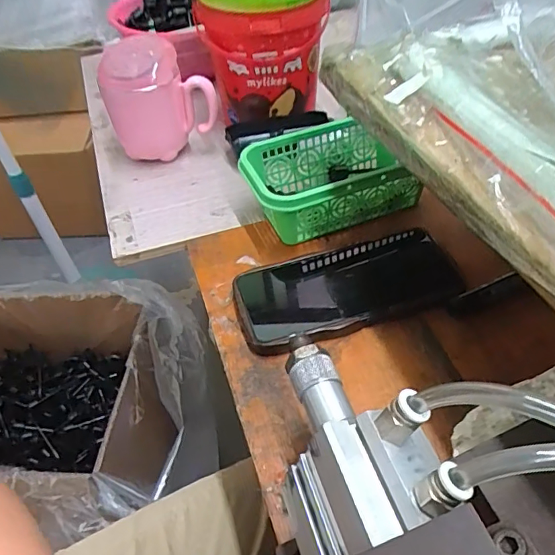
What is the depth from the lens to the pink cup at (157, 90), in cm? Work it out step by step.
Edges: (156, 33), (156, 161)
True span across the line of sight ≈ 13.1 cm
Apparent span = 161 - 33 = 128 px
Focal length ≈ 480 px
Depth = focal length * true span / apparent span = 480 * 13.1 / 128 = 49.1 cm
